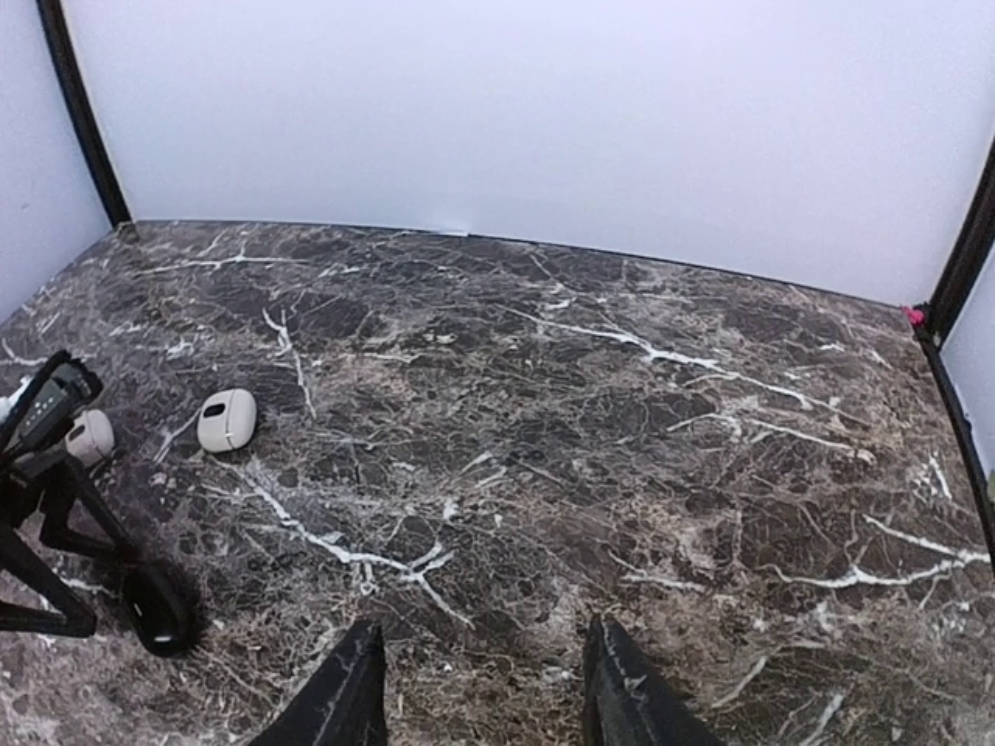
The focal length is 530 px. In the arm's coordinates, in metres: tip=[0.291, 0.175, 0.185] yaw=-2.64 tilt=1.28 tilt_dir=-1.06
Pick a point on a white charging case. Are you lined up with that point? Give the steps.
White charging case: pixel (227, 420)
Going straight down, the gripper lands: below the picture
Gap right in the picture: about -0.190 m
Gap up in the picture: about 0.206 m
Picture right, in the arm's axes = (cos(yaw), sin(yaw)) = (cos(-2.64), sin(-2.64)) = (-0.877, -0.481)
Picture up, in the arm's axes = (-sin(yaw), cos(yaw)) = (0.481, -0.877)
Move = gap right * picture right + gap up * picture up = -0.190 * (-0.877, -0.481) + 0.206 * (0.481, -0.877) = (0.266, -0.089) m
Goal = tip + move = (0.291, 0.175) + (0.266, -0.089) = (0.557, 0.086) m
Distance to move = sqrt(0.266^2 + (-0.089)^2) = 0.280 m
Lined up (within 0.02 m)? 0.280 >= 0.02, so no
